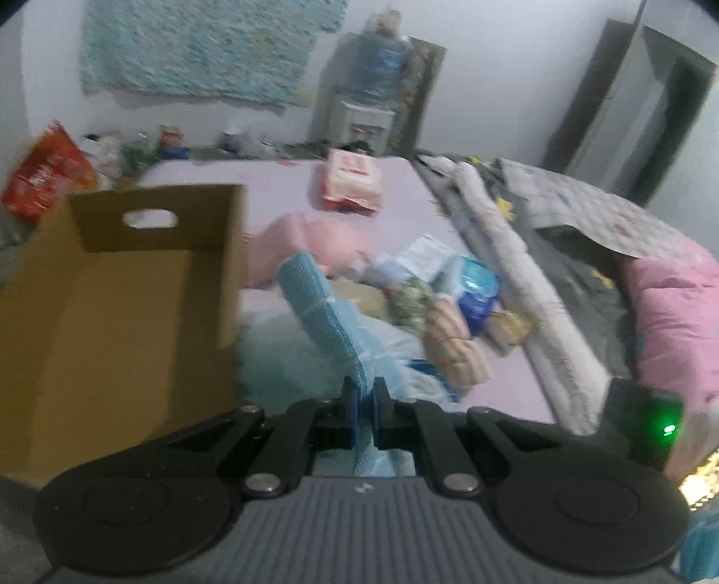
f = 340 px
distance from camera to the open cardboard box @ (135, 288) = 372mm
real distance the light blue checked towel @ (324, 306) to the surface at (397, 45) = 1599mm
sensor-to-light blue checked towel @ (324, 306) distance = 143mm
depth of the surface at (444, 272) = 479mm
